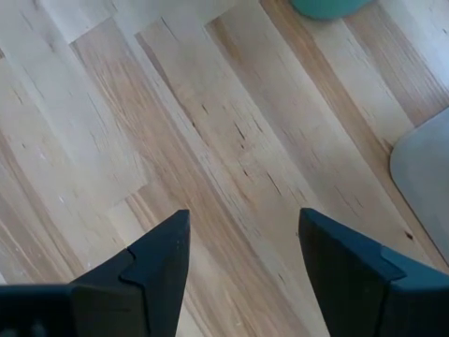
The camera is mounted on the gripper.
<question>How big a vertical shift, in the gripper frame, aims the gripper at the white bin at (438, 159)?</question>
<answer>Jog 5 mm up.</answer>
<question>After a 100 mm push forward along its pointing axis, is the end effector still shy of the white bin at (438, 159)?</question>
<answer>No.</answer>
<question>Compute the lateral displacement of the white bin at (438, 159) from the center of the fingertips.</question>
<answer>Close to 106 mm to the right.</answer>
